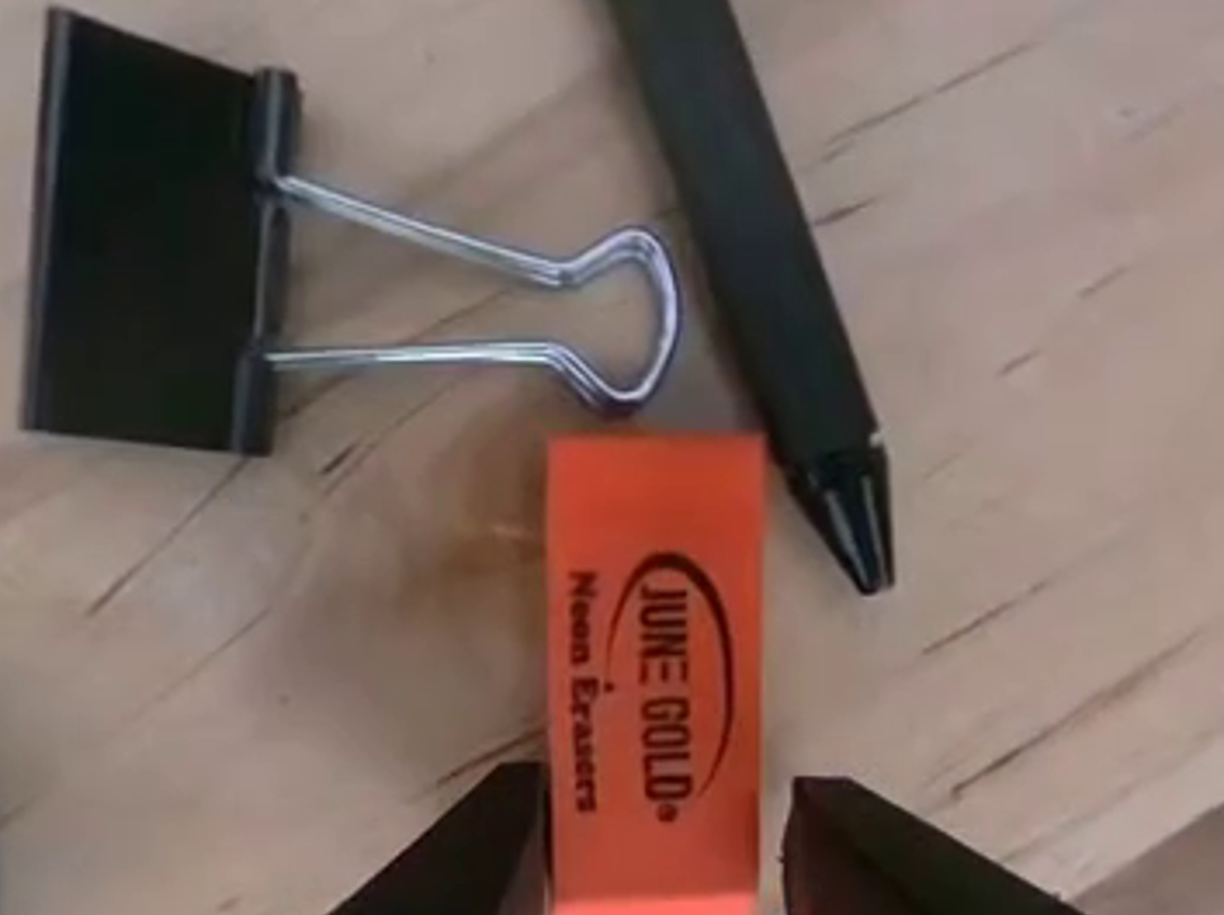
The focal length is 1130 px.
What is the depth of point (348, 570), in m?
0.10
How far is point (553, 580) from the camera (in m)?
0.09
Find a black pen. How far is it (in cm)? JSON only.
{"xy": [681, 43], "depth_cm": 9.3}
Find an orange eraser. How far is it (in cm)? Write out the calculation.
Location: (653, 493)
Edges: (549, 689), (757, 689)
Size in pixels = 757 - 549 = 208 px
Real size ~ 1.8 cm
Depth = focal length * real size / size in pixels = 1130 * 1.8 / 208 = 9.8 cm
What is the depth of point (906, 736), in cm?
10.9
